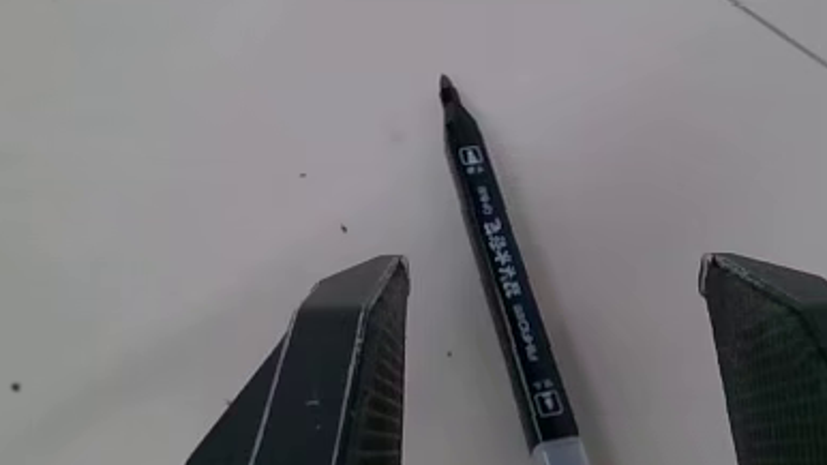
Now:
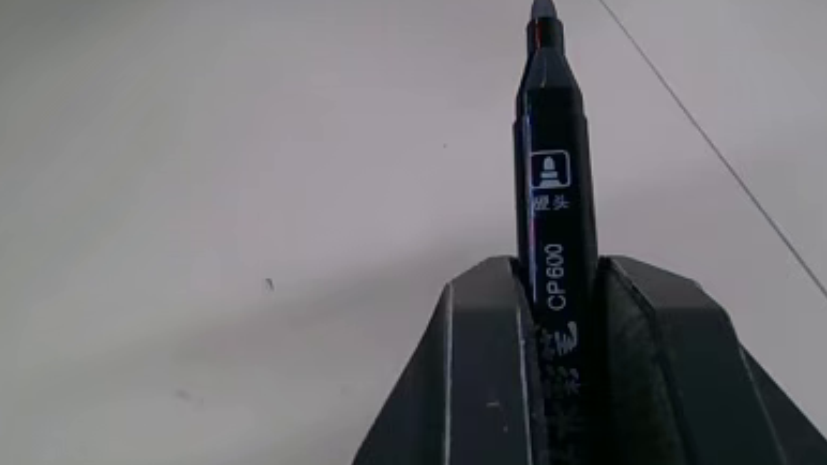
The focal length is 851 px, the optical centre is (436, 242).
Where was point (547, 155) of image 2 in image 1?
moved
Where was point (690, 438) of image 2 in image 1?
on the gripper
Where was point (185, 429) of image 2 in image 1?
out of view
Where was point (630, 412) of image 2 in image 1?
on the gripper
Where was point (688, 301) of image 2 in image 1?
on the gripper
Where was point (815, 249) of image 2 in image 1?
out of view
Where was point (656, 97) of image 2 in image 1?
out of view
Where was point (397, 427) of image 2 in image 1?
on the gripper
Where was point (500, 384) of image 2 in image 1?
on the gripper
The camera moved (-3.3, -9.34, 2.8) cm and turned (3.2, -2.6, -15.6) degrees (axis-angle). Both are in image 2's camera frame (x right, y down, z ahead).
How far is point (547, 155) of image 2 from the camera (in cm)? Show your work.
Match in image 1: it moved, so can't triangulate
Depth by eye ≈ 9.9 cm
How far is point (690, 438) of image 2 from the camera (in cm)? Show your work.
Match in image 1: it moves with the camera, so can't triangulate
Depth by eye ≈ 6.2 cm
